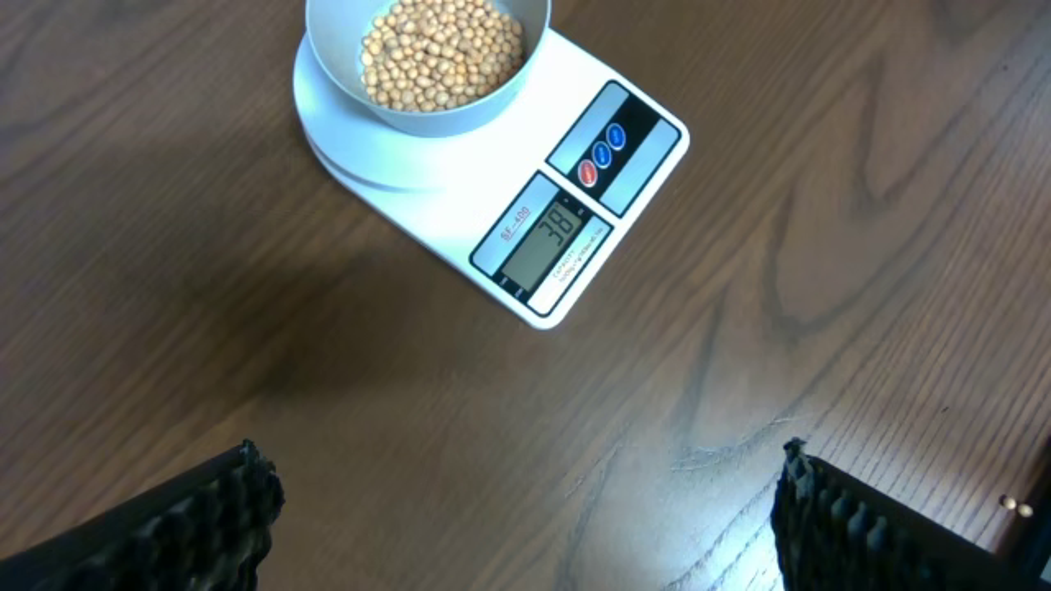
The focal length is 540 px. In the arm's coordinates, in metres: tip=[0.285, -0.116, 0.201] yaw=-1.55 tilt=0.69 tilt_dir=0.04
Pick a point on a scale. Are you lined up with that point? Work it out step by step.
Scale: pixel (519, 196)
Where the gripper would land if lowered vertically: (532, 441)
Offset right in the picture ≈ -0.008 m
Offset up in the picture ≈ 0.134 m
Picture right, in the arm's axes = (cos(yaw), sin(yaw)) = (cos(-1.55), sin(-1.55)) = (0.021, -1.000)
Picture up, in the arm's axes = (-sin(yaw), cos(yaw)) = (1.000, 0.021)
Move = offset right × picture right + offset up × picture up = -0.008 × (0.021, -1.000) + 0.134 × (1.000, 0.021) = (0.134, 0.011) m
Goal = tip + move = (0.285, -0.116) + (0.134, 0.011) = (0.419, -0.105) m
Length of the move = √(0.134² + 0.011²) = 0.134 m
Lined up (within 0.02 m)? 0.134 ≥ 0.02, so no
